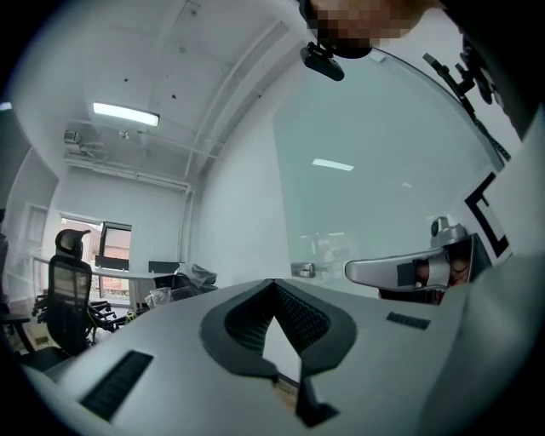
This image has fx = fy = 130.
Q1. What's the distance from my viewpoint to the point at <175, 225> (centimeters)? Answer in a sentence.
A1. From the viewpoint of this photo, the point at <175, 225> is 283.3cm away.

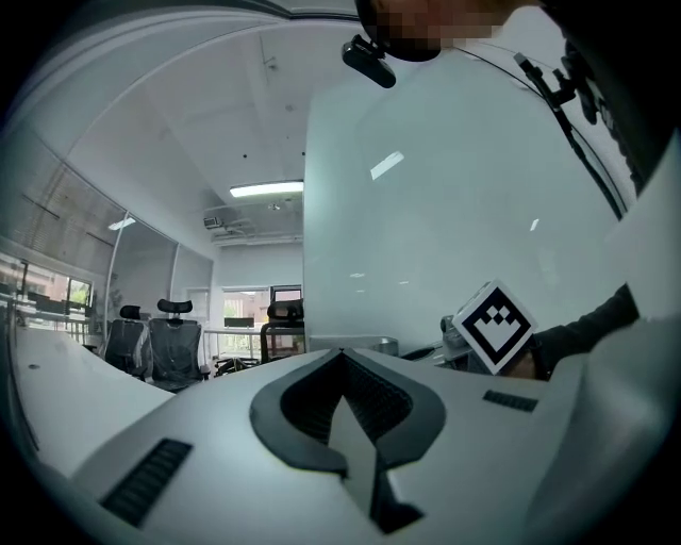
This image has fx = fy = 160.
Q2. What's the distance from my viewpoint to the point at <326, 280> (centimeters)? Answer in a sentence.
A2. From the viewpoint of this photo, the point at <326, 280> is 37.9cm away.

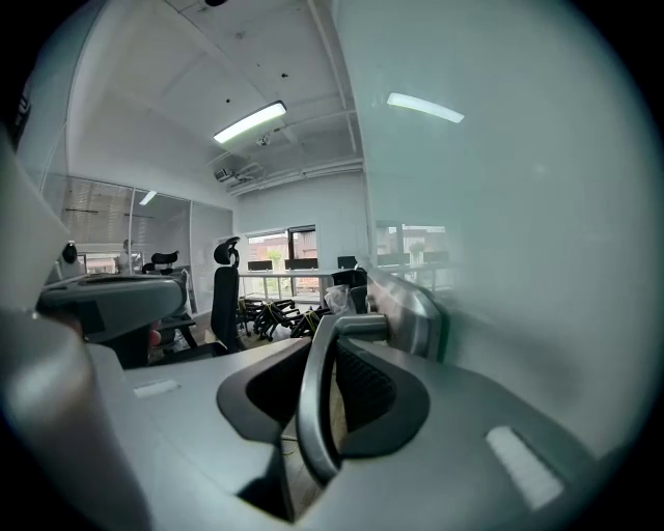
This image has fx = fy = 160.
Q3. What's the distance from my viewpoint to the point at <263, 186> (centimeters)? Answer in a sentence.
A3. From the viewpoint of this photo, the point at <263, 186> is 357.2cm away.

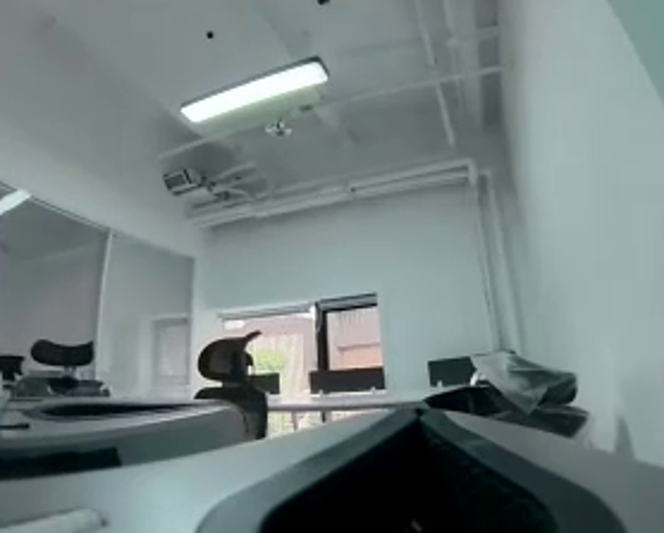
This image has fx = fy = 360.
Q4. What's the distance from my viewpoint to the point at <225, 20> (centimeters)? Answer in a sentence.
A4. From the viewpoint of this photo, the point at <225, 20> is 280.8cm away.

